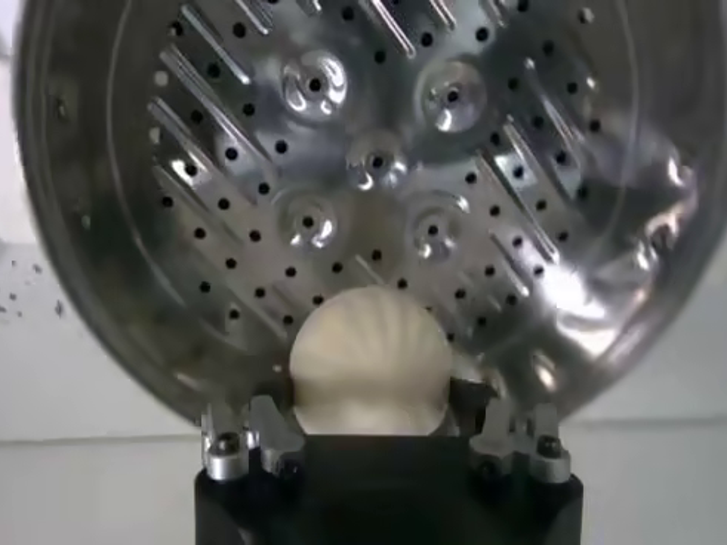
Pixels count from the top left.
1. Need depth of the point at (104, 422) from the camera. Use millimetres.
approximately 488 millimetres
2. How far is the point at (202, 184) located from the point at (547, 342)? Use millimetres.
approximately 206 millimetres
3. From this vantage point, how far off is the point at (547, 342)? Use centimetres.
approximately 27.0 centimetres
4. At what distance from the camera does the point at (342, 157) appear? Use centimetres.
approximately 25.5 centimetres
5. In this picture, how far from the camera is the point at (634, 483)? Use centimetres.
approximately 47.3 centimetres
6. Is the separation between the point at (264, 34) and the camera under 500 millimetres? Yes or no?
yes
